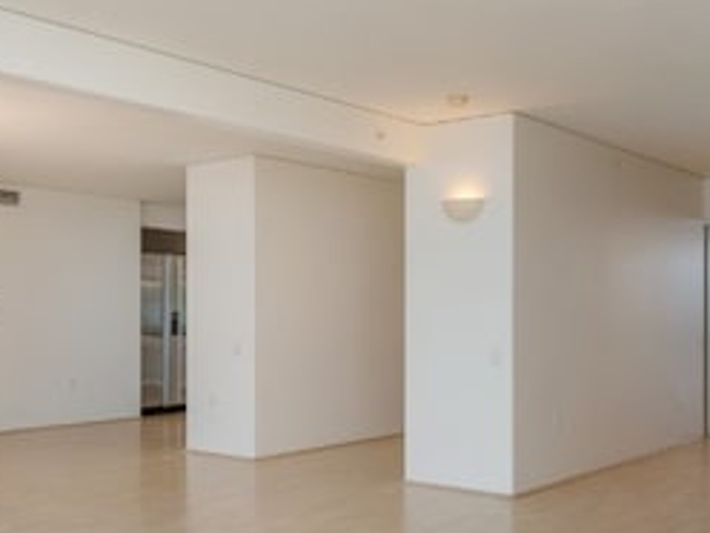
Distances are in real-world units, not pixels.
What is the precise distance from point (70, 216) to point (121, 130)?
12.8 ft

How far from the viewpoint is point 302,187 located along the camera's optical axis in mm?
8475

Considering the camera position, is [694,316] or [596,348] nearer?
[596,348]

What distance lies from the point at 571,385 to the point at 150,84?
3.97 metres

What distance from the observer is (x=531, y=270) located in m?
6.60

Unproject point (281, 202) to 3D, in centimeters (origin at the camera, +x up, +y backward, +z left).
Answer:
(56, -828, 66)

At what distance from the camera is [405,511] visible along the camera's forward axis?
5894mm

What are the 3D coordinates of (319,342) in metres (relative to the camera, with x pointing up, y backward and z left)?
(-0.73, -8.58, 0.34)

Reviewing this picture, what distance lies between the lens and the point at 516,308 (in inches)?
252

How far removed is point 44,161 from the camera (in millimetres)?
8200

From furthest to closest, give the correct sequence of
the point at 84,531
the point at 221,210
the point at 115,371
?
the point at 115,371 > the point at 221,210 > the point at 84,531

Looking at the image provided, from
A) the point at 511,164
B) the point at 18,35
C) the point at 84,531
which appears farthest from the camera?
the point at 511,164

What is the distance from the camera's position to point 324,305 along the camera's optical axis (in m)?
8.66

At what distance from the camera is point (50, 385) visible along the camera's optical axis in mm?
9995

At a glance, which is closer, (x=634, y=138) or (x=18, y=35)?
(x=18, y=35)

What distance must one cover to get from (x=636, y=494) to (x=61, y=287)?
659 cm

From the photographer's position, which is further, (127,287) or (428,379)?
(127,287)

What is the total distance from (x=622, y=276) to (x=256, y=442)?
3502mm

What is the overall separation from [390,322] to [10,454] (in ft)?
12.7

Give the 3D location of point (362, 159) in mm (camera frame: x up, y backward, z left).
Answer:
(755, -6608, -48)

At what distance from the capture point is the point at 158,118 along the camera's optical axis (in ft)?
20.2

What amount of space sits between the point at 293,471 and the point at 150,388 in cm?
443

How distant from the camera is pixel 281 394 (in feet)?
26.9
